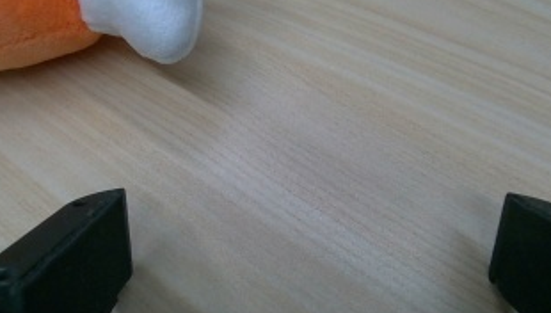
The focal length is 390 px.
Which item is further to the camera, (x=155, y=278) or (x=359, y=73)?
(x=359, y=73)

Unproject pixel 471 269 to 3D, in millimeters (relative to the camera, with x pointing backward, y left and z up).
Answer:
(-97, -50, -29)

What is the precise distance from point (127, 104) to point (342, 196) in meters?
0.07

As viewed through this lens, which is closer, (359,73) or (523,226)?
(523,226)

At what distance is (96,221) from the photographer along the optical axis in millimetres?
68

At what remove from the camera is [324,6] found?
0.482 ft

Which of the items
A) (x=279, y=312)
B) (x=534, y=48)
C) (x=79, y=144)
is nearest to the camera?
(x=279, y=312)

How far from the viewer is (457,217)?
0.341 feet

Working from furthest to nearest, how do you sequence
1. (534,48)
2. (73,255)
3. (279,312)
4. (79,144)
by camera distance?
(534,48), (79,144), (279,312), (73,255)

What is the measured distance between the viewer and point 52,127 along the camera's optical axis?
119mm

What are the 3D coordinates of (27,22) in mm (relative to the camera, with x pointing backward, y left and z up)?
(-107, 68, 37)

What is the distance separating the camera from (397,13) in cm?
14.5

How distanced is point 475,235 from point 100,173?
105 millimetres

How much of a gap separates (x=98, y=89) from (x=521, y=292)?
127 millimetres

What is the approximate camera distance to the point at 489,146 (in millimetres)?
116

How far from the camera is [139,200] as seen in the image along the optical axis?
4.18 inches

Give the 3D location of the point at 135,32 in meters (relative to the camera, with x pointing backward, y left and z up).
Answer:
(-0.104, 0.037, 0.033)

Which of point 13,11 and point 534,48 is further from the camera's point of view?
point 534,48

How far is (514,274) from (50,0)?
5.17 inches

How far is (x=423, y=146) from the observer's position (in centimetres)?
11.6

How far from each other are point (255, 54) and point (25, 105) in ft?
0.25

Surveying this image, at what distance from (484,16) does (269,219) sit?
11.2 cm

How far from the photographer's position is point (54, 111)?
4.79 inches
